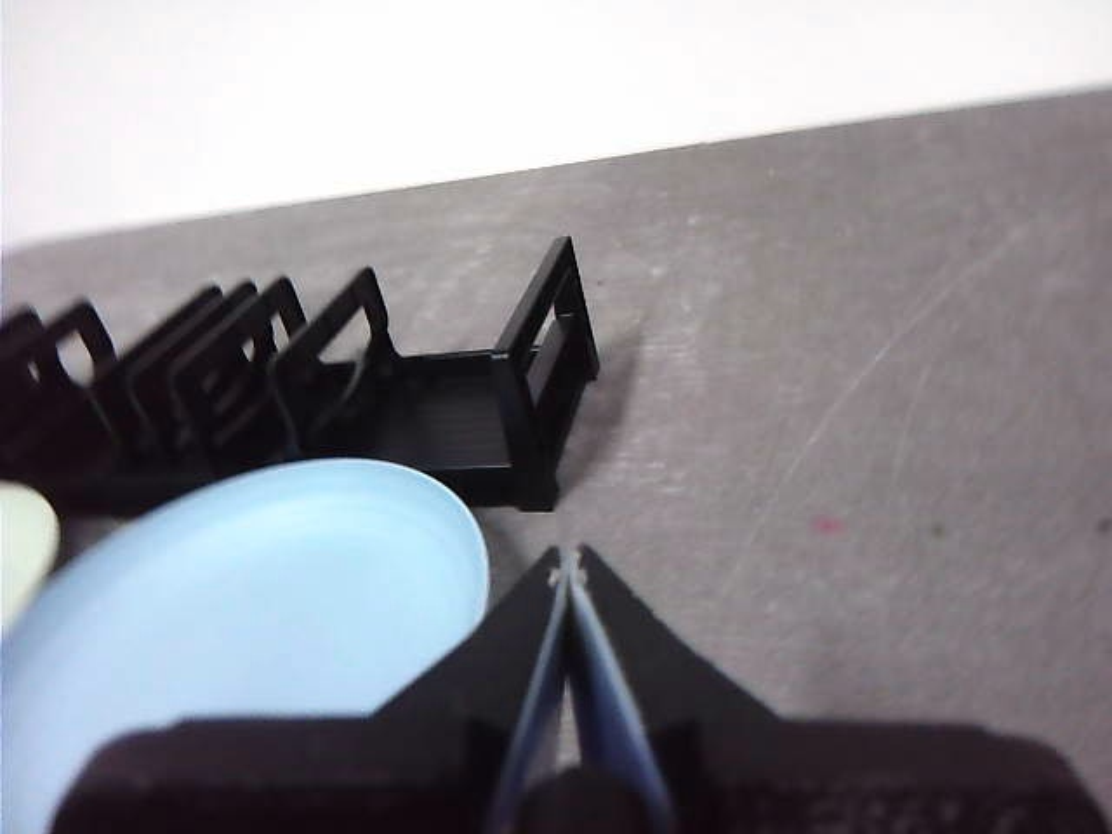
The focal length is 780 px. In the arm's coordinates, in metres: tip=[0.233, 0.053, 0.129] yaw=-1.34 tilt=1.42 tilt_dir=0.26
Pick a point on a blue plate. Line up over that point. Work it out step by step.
Blue plate: at (245, 608)
Where the gripper would land: below the picture
Error right in the picture ≈ -0.161 m
Error up in the picture ≈ 0.153 m
Picture right, in the arm's axes = (cos(yaw), sin(yaw)) = (cos(-1.34), sin(-1.34)) = (0.229, -0.973)
Picture up, in the arm's axes = (-sin(yaw), cos(yaw)) = (0.973, 0.229)
Move = error right * picture right + error up * picture up = -0.161 * (0.229, -0.973) + 0.153 * (0.973, 0.229) = (0.112, 0.192) m
New position = tip + move = (0.233, 0.053) + (0.112, 0.192) = (0.345, 0.245) m
Distance to move = sqrt(0.112^2 + 0.192^2) = 0.222 m
Lined up to begin with (within 0.02 m)? 0.222 >= 0.02, so no
